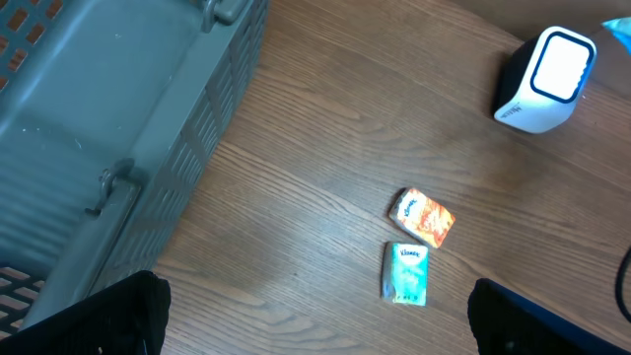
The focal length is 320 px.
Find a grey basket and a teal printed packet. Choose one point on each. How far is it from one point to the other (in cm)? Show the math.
Grey basket: at (125, 70), depth ≈ 39.3 cm
Teal printed packet: at (406, 256), depth ≈ 41.2 cm
Gap in the image plane ≈ 42.4 cm
Depth gap = 41.2 - 39.3 = 1.9 cm
Total distance = sqrt(gap in the image plane^2 + depth gap^2) = sqrt(42.4^2 + 1.9^2) = 42.4 cm
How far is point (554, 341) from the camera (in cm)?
6.3
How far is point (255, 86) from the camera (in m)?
0.443
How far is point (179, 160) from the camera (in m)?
0.253
